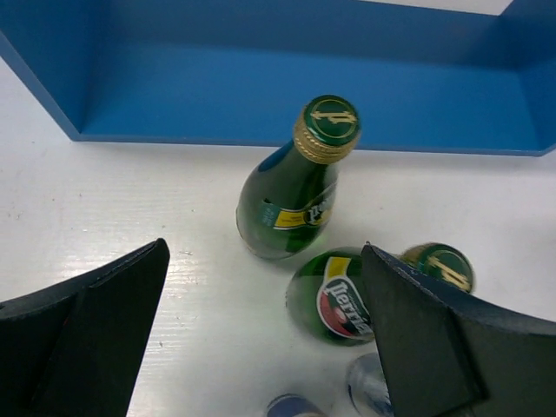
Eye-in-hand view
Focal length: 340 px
From the hand's current position, the can at (288, 404) is to the right.
For alignment with the Perrier bottle at (288, 193), the direction of travel is right.
The distance between the lens and the can at (288, 404) is twenty-five centimetres.
Along where the gripper points, the separation between its tips and the Perrier bottle at (288, 193) is four centimetres.
